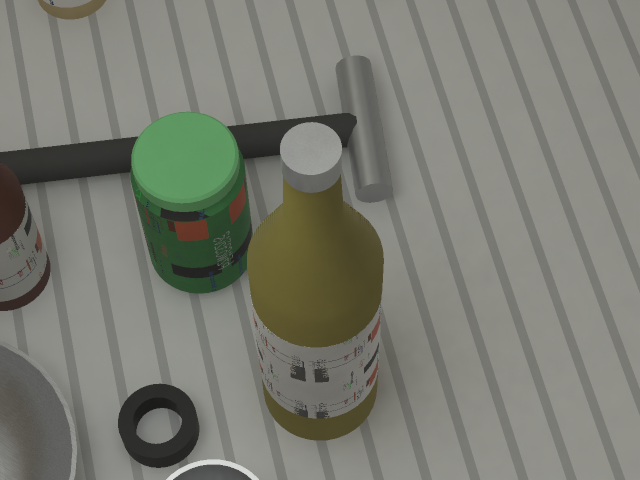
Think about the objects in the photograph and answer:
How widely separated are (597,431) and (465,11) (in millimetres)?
350

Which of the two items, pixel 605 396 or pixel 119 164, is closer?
pixel 605 396

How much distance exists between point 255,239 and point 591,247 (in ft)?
1.027

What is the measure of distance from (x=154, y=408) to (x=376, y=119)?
0.261 metres

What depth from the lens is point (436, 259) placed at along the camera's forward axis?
100.0 centimetres

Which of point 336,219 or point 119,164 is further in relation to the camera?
point 119,164

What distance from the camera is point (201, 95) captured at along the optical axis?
3.505 feet

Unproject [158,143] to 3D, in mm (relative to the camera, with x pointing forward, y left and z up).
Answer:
(898, 101, 61)

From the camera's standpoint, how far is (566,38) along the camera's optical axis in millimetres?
1088

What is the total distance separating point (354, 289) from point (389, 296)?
0.219 metres

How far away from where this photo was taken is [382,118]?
105.6 centimetres

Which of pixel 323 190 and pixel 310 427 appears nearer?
pixel 323 190

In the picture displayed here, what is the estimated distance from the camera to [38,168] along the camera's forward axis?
1014mm

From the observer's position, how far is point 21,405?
3.073 feet

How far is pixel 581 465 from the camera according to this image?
927mm

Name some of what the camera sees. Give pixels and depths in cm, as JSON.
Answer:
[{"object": "bottle", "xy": [316, 294], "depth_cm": 76.3}]

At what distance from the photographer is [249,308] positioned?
0.984 meters

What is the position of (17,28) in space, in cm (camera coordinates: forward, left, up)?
(110.0, 23.3, 16.3)
